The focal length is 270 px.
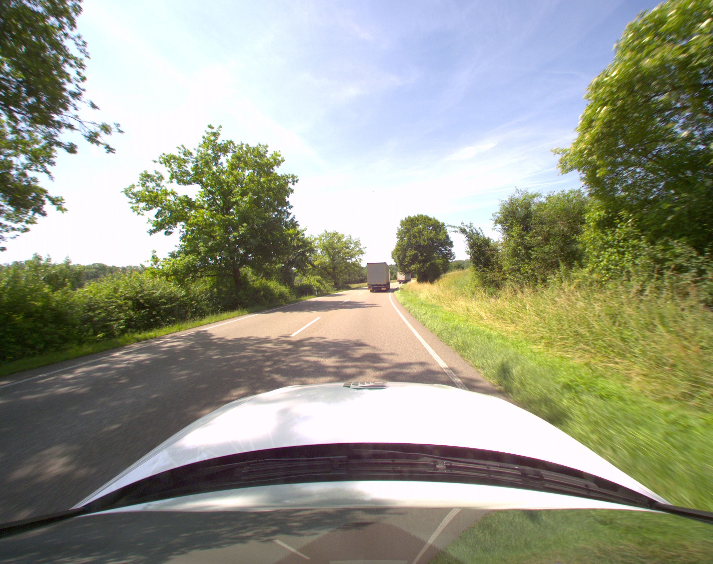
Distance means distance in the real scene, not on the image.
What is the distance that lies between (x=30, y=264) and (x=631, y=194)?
35367 millimetres

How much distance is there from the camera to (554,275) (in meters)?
9.44

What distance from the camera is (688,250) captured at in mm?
5244

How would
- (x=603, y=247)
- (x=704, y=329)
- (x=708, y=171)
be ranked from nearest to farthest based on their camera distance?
(x=704, y=329) < (x=708, y=171) < (x=603, y=247)

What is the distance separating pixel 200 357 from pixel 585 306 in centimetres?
863

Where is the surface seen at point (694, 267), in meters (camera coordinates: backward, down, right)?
(-5.16, -0.25, 6.44)

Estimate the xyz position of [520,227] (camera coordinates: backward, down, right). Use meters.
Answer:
(-11.25, -2.21, 6.72)

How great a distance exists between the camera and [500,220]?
12.1 metres

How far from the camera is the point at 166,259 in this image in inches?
539

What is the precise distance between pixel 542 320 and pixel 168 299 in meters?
13.8

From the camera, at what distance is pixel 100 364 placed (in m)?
5.42

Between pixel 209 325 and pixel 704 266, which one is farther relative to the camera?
pixel 209 325

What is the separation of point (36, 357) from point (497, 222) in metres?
15.8

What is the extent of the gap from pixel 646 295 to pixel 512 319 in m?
2.61

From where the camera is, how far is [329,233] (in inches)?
2048

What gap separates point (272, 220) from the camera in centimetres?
1672

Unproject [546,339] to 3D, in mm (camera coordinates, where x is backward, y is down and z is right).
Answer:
(-5999, 1320, 4162)

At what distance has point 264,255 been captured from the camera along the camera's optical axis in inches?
801

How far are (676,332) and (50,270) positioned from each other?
34.1 meters

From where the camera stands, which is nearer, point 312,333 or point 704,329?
point 704,329

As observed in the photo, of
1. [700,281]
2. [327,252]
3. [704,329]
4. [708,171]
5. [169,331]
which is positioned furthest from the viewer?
[327,252]

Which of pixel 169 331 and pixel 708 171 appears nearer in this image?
pixel 708 171

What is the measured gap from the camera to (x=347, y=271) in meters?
57.7
